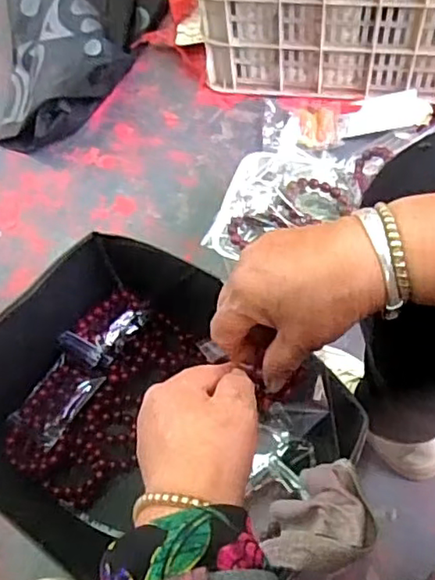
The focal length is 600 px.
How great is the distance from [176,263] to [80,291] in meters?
0.158

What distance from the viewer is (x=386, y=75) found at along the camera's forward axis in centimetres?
104.7

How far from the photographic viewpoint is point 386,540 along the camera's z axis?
703 mm

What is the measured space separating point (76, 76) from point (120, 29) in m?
0.267

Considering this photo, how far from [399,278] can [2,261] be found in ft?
2.667

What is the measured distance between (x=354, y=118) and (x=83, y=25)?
0.476m

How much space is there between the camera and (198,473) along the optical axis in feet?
0.928

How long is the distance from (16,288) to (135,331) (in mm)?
246

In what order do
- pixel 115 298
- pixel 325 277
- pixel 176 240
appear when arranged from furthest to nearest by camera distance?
pixel 176 240 → pixel 115 298 → pixel 325 277

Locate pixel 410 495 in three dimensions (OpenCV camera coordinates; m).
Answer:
(0.241, 0.258, 0.720)

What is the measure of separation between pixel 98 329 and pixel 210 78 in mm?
542

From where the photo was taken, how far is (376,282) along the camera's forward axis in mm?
312

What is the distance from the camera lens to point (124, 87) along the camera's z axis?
117.7cm

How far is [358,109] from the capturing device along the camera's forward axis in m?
1.061

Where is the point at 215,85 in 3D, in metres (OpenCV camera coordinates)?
(0.000, -0.363, 1.127)

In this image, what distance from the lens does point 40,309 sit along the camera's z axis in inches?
31.18

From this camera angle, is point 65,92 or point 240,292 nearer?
point 240,292

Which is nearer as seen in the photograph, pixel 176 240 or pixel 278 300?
pixel 278 300

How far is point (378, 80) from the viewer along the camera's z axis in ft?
3.474

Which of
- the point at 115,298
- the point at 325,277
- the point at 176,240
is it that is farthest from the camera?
the point at 176,240

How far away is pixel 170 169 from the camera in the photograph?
104.9 centimetres

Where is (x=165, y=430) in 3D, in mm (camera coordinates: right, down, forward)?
(-26, 73, 306)

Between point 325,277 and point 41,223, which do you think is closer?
point 325,277
